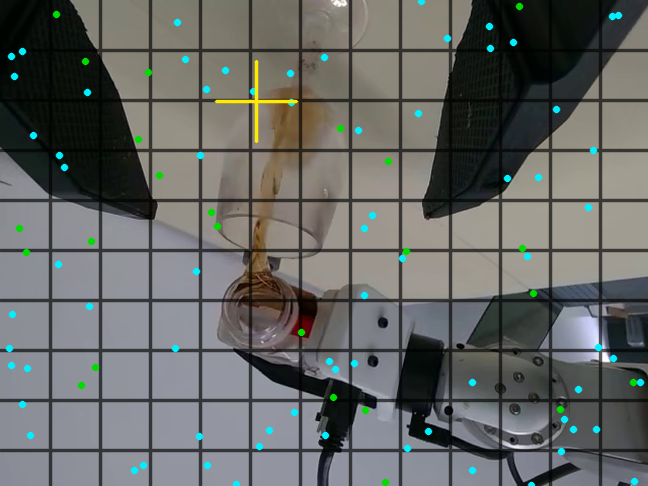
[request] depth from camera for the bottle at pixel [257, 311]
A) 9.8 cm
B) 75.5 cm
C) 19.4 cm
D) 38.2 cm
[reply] C
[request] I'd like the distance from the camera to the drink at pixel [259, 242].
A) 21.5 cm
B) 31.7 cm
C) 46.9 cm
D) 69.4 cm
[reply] A
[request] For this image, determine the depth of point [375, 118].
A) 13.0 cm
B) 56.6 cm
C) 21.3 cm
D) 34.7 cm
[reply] D
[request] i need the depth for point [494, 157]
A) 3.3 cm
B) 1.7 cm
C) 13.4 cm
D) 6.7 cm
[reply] D
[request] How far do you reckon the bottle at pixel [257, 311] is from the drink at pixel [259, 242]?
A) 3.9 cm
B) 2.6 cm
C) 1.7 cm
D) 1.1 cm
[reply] A
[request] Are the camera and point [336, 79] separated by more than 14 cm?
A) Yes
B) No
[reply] A
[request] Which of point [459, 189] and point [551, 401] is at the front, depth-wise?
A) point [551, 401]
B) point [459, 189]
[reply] B
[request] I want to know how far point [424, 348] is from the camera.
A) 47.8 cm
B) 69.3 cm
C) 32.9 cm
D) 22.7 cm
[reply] D
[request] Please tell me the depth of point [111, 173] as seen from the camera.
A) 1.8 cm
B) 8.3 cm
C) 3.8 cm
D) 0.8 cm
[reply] B
